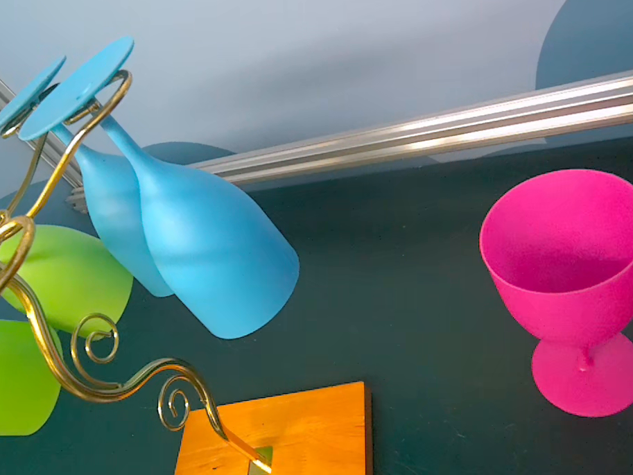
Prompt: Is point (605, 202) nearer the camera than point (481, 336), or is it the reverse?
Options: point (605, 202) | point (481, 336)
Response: point (605, 202)

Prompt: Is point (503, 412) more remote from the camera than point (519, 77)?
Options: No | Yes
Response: No

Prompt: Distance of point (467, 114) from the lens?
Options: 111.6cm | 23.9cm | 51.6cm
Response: 51.6cm

